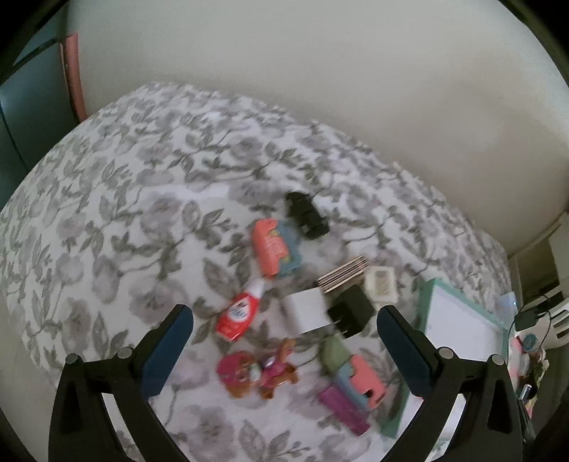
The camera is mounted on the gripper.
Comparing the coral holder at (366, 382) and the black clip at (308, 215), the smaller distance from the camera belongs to the coral holder.
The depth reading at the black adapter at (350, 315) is 198mm.
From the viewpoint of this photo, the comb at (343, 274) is 253mm away.
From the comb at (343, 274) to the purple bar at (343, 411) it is 162mm.
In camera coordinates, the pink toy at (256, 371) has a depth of 171mm.
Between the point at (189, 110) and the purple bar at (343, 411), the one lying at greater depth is the point at (189, 110).
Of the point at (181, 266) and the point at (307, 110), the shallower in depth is the point at (181, 266).
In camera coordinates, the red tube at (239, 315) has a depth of 204mm.
